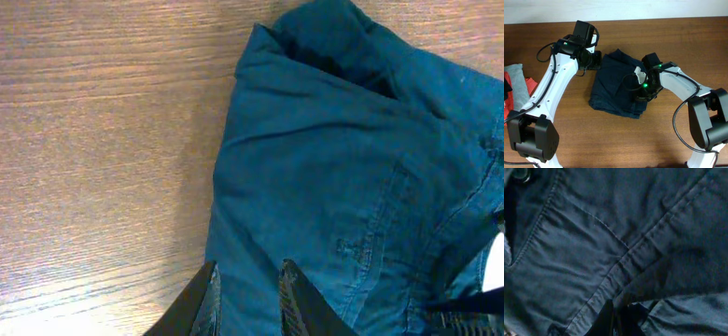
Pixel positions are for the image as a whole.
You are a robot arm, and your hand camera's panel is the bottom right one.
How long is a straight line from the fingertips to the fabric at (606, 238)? 48 mm.
